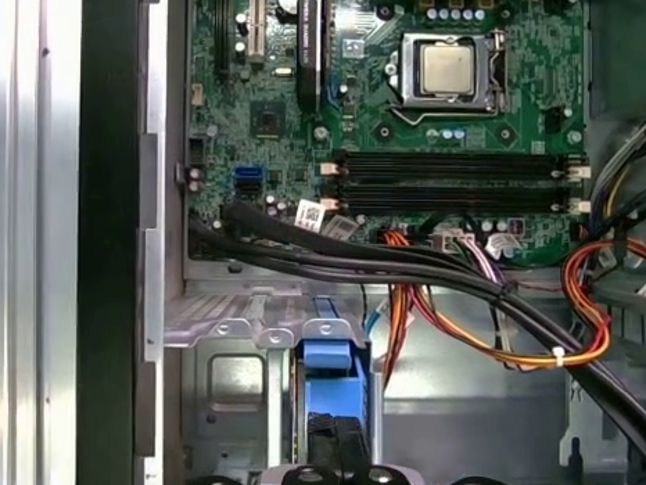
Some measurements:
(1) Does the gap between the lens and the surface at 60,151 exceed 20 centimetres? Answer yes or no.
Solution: yes
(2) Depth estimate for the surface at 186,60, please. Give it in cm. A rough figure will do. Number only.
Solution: 33
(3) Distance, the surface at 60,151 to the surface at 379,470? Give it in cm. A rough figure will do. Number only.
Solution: 31
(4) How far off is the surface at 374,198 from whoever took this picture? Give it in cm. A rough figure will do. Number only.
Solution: 33
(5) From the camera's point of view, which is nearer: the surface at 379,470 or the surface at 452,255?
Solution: surface at 379,470
